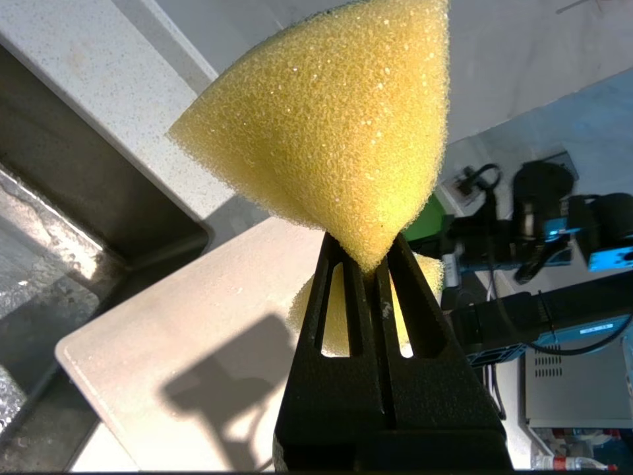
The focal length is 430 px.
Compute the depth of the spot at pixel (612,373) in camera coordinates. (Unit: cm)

113.5 centimetres

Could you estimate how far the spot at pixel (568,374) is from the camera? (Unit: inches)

47.5 inches

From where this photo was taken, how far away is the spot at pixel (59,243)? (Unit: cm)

64.7 centimetres

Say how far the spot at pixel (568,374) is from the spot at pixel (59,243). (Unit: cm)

130.0 centimetres

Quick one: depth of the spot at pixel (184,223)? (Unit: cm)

60.8 centimetres

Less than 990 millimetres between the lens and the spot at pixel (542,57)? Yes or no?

yes

